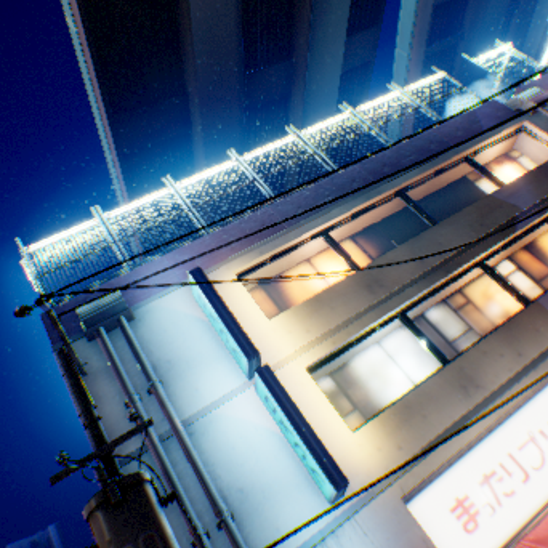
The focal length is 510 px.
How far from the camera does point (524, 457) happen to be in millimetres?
10753

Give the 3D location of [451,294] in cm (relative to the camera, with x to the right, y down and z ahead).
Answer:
(468, 45, 1385)

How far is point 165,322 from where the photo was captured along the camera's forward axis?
1195 centimetres

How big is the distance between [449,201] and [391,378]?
21.0 feet

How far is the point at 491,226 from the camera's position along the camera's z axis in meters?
13.9

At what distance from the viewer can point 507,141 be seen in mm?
16973

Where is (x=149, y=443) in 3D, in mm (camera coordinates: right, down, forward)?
(-2349, 3098, 10116)

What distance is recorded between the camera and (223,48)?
23141 mm

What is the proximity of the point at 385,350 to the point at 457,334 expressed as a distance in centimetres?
193

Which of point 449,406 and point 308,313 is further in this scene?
point 308,313

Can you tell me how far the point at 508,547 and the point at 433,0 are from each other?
29570 millimetres

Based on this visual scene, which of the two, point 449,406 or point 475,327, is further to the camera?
point 475,327

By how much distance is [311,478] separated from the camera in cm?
1019

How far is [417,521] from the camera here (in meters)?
9.84

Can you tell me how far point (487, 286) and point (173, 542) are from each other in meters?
10.7

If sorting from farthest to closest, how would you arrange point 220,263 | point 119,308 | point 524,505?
point 220,263 → point 119,308 → point 524,505

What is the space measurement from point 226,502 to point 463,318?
737 cm

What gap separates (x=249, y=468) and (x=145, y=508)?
4.04 m

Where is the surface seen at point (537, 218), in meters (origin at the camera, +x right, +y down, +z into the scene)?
(7.24, -1.59, 14.15)

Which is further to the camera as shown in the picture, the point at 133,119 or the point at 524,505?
the point at 133,119

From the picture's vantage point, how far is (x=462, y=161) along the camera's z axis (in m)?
16.0

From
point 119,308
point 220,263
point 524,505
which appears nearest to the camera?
point 524,505

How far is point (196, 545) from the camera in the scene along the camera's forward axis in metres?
9.52
